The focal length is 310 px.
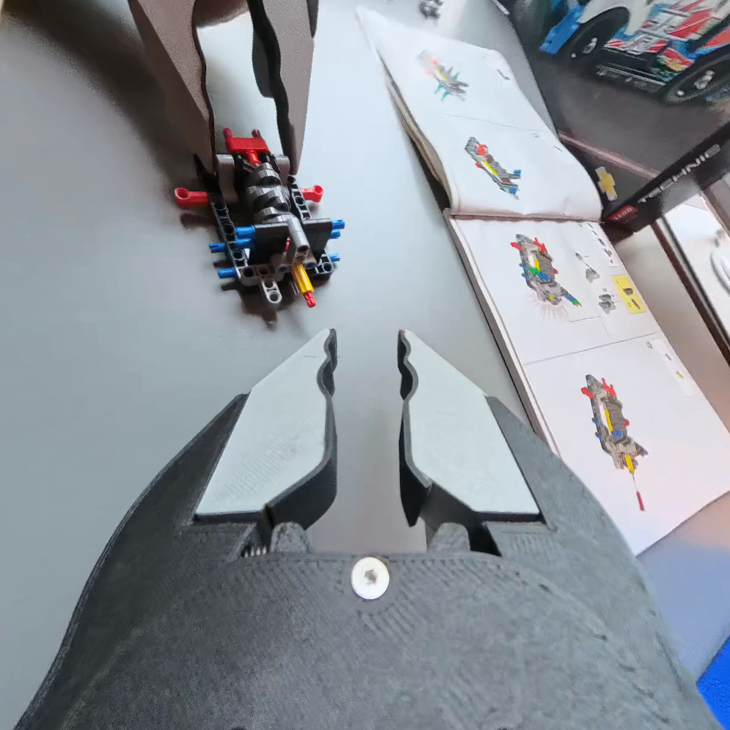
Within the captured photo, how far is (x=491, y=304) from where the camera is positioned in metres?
0.23

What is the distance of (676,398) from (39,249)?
0.44 meters

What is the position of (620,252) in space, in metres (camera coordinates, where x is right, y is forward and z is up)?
(0.267, 0.324, 0.117)

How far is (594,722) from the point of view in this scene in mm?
37

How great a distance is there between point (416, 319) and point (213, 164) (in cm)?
14.6

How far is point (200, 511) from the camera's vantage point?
64 mm

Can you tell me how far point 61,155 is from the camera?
0.557 feet

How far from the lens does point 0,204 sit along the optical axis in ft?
0.50

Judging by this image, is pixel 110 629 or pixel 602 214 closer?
pixel 110 629

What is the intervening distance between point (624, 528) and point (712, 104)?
13.06 inches

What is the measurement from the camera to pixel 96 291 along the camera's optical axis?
6.03 inches

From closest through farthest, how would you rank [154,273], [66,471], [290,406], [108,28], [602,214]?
[290,406] → [66,471] → [154,273] → [108,28] → [602,214]

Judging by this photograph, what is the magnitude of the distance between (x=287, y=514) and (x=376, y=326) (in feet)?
0.47

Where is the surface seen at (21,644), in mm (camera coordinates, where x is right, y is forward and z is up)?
(-116, 108, -94)

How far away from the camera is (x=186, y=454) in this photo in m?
0.08

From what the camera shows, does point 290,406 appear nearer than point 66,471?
Yes

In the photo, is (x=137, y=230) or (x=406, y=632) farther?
(x=137, y=230)

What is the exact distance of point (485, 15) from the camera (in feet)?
1.38

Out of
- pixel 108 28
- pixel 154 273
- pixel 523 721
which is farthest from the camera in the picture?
pixel 108 28

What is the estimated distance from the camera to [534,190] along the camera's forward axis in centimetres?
29.2

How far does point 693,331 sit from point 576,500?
0.39 metres

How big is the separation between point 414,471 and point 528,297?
0.736ft

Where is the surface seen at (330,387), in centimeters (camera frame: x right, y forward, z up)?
(-1.2, 11.5, -0.8)
